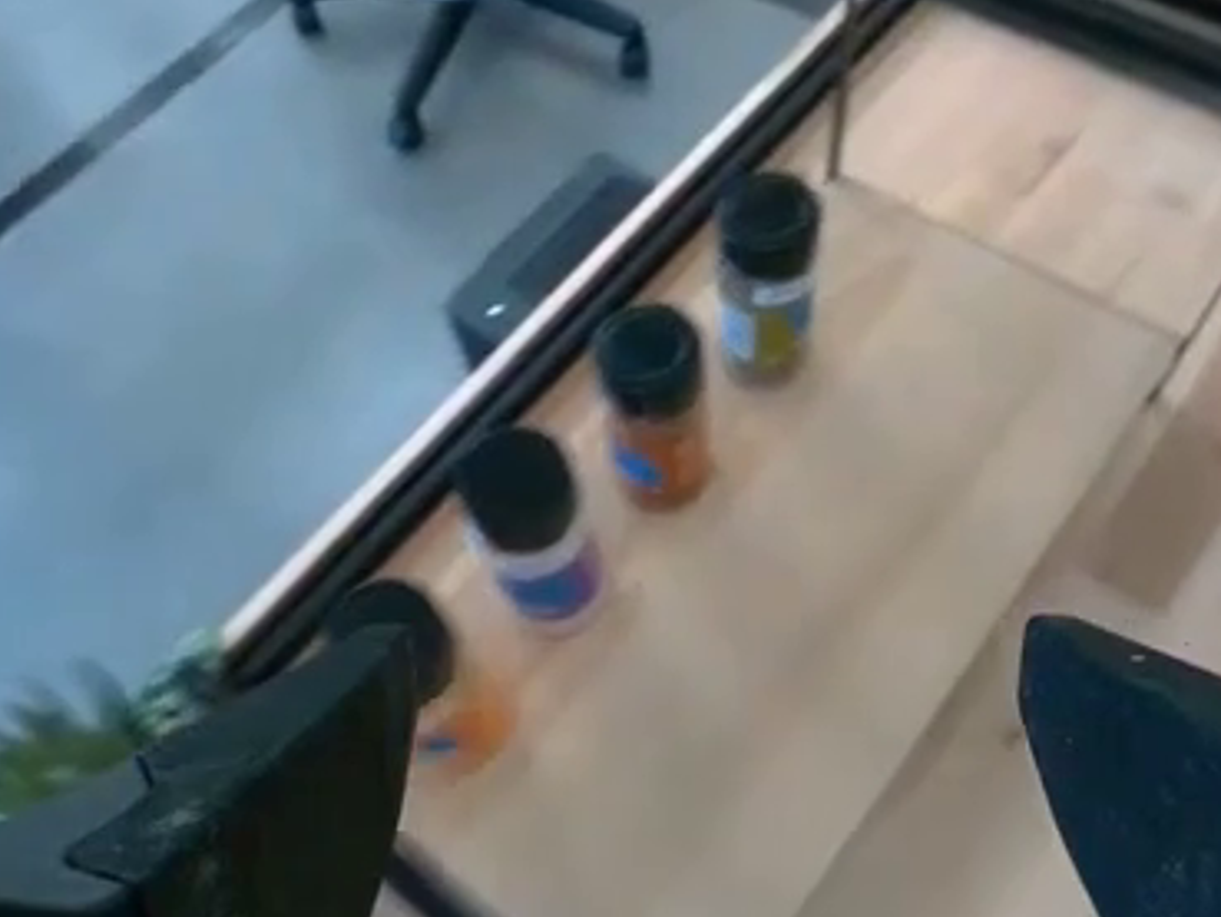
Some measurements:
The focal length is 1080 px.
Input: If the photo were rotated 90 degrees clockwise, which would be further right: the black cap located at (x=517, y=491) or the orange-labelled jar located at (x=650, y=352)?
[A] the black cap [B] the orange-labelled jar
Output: B
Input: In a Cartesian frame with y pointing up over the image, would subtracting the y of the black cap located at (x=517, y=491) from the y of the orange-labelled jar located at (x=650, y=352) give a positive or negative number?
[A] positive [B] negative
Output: A
